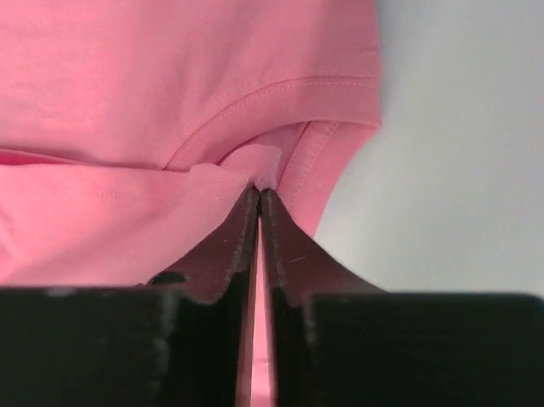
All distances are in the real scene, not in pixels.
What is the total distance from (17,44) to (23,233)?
0.096 m

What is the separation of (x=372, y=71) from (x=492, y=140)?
6.0 centimetres

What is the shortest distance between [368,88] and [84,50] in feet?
0.407

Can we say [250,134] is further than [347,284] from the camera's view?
Yes

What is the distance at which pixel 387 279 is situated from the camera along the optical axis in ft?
0.659

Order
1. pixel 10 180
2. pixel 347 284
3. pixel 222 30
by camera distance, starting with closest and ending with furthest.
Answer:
pixel 347 284, pixel 222 30, pixel 10 180

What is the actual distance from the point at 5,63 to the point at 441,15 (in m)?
0.190

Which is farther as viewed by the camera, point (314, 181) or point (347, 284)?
point (314, 181)

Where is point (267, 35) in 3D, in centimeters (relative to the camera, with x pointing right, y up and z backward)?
(-0.2, 6.9, -16.1)

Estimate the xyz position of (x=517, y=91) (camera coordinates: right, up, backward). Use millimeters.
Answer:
(100, 45, -163)

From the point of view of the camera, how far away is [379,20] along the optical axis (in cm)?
15.9

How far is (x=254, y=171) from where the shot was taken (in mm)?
163

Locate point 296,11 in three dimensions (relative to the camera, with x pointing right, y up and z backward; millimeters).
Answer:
(10, 76, -156)

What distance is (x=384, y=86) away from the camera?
0.168 m

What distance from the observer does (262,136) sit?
179 mm

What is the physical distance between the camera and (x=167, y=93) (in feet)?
0.574

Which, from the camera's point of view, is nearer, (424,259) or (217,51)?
(217,51)

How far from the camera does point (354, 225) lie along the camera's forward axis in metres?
0.192

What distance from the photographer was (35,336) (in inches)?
1.22

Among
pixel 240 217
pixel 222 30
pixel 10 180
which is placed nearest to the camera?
pixel 240 217

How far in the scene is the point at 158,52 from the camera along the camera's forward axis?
168 mm

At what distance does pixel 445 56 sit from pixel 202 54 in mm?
99

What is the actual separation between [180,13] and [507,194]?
0.528ft
